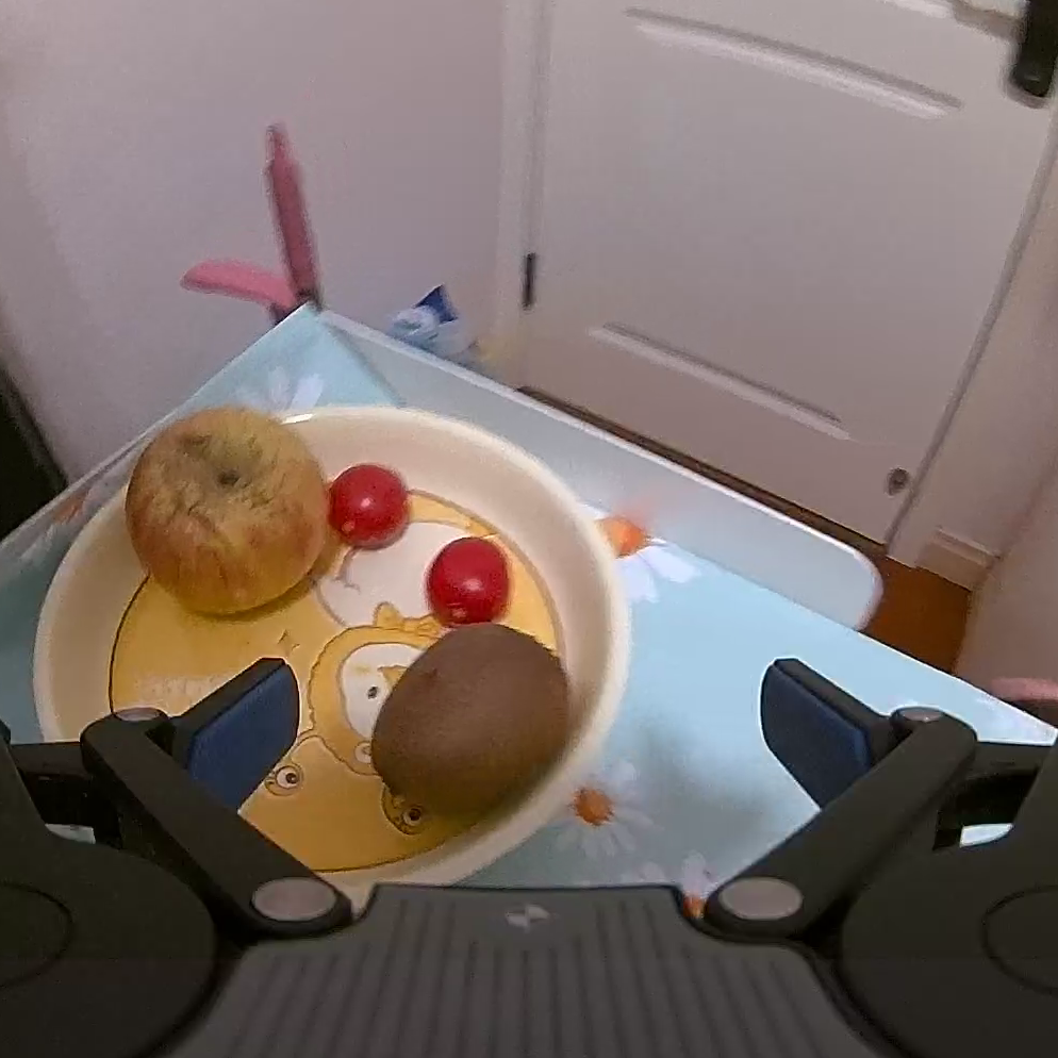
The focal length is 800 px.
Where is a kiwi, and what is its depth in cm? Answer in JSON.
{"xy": [472, 732], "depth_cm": 21.7}
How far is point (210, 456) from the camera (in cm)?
25.0
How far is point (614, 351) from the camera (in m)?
1.422
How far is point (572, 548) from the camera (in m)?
0.282
